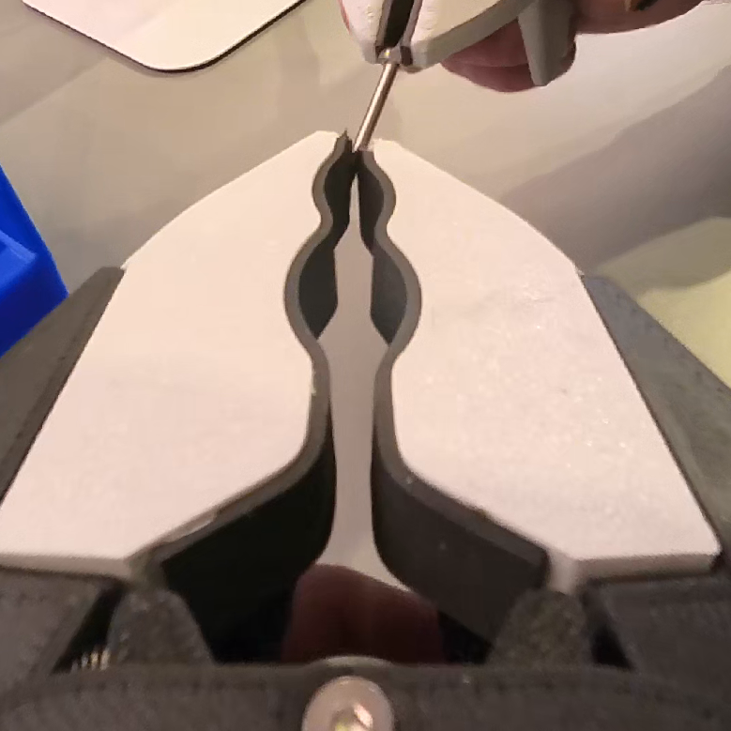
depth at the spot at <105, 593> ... 0.066 metres
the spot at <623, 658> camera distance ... 0.064 metres
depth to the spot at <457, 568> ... 0.075 metres
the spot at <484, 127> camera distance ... 0.331 metres
